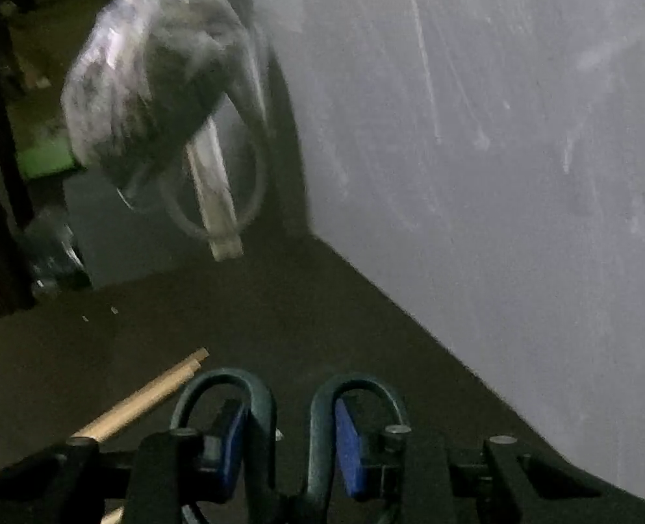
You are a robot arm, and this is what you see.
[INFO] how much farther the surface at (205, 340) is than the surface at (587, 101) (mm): 264
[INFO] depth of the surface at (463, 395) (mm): 292
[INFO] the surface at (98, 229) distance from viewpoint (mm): 1182
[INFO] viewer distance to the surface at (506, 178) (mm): 233
